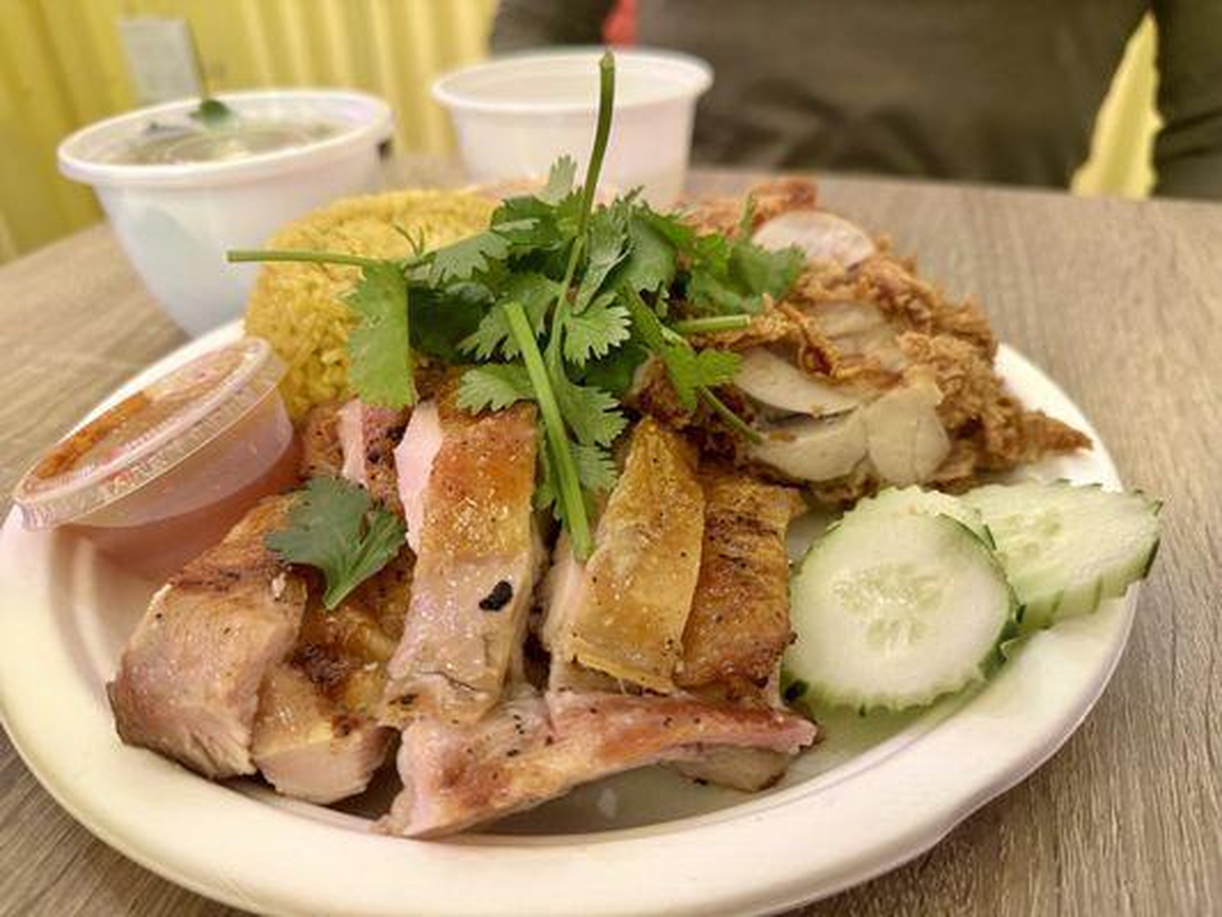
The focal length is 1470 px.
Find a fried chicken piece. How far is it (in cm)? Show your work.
Location: (870, 363)
Edges: (705, 335), (1085, 445)
Span in the image = sqrt((1085 - 705)**2 + (445 - 335)**2) = 396 px
Actual span ~ 9.5 cm
Distance from the camera = focal length * actual span / span in the image = 1470 * 9.5 / 396 = 35.3 cm
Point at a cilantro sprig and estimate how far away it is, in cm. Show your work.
Location: (560, 315)
Edges: (230, 260), (789, 287)
Span in the image = sqrt((789 - 230)**2 + (287 - 260)**2) = 560 px
Actual span ~ 12.3 cm
Distance from the camera = focal length * actual span / span in the image = 1470 * 12.3 / 560 = 32.3 cm
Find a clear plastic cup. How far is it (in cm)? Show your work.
Location: (170, 461)
Edges: (30, 528), (280, 400)
Span in the image = sqrt((280 - 30)**2 + (528 - 400)**2) = 281 px
Actual span ~ 6.4 cm
Distance from the camera = focal length * actual span / span in the image = 1470 * 6.4 / 281 = 33.5 cm
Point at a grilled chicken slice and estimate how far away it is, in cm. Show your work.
Location: (560, 753)
Edges: (404, 780), (812, 725)
Span in the image = sqrt((812 - 404)**2 + (780 - 725)**2) = 412 px
Actual span ~ 7.5 cm
Distance from the camera = focal length * actual span / span in the image = 1470 * 7.5 / 412 = 26.8 cm
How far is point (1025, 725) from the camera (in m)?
0.275
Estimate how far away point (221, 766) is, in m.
0.279
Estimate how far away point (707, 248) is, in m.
0.343
